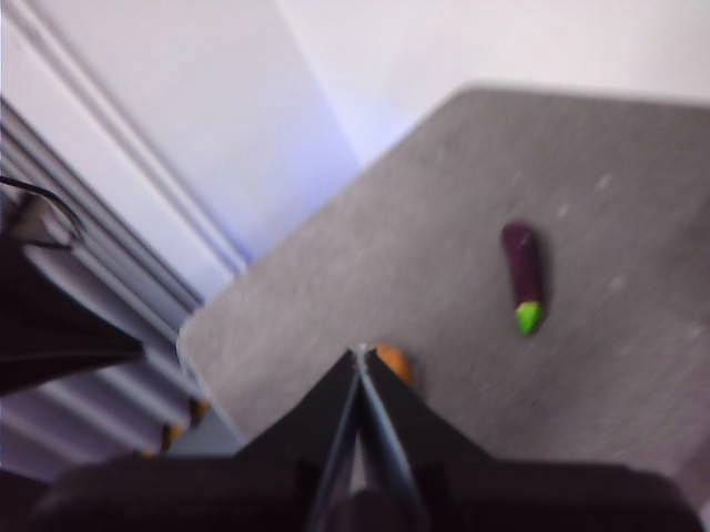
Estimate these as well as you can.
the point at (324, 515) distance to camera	8 cm.
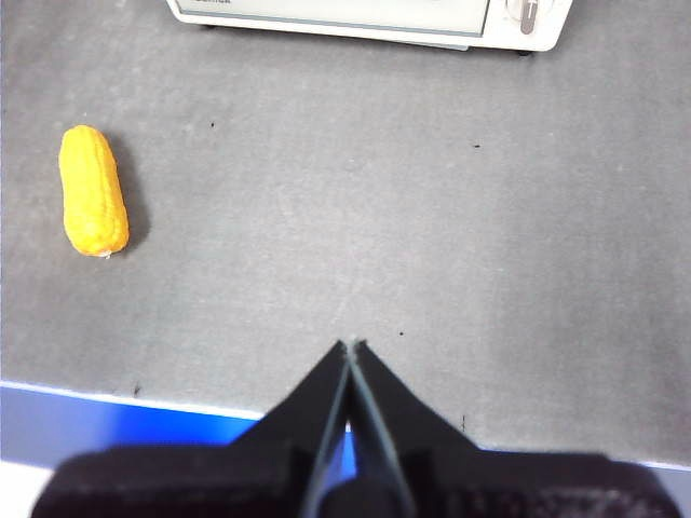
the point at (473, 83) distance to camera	46 cm.
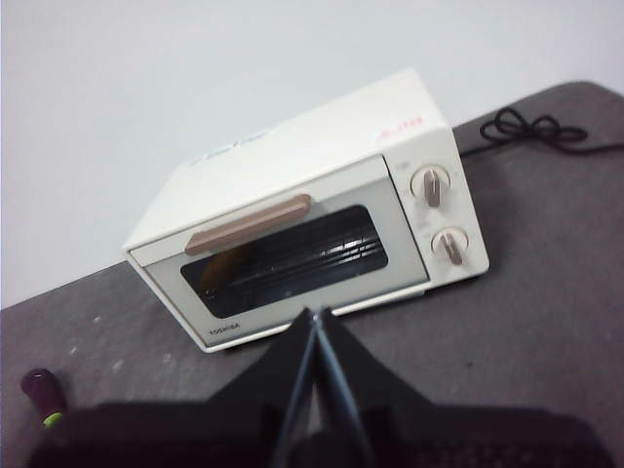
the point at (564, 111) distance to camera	73 cm.
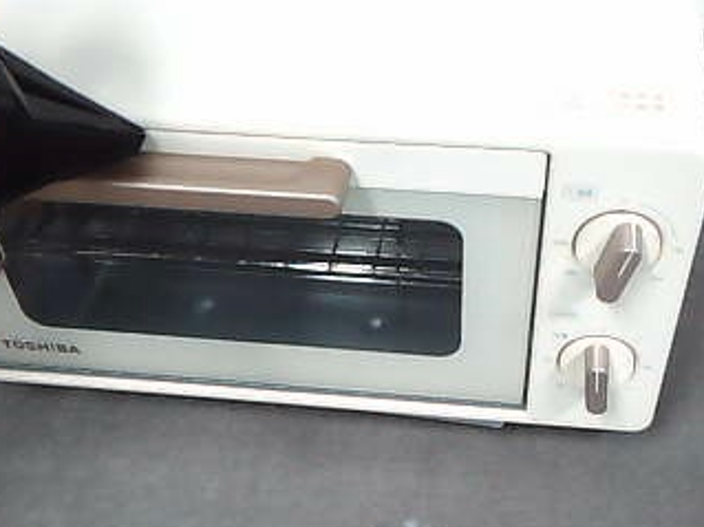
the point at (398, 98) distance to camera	42 cm.
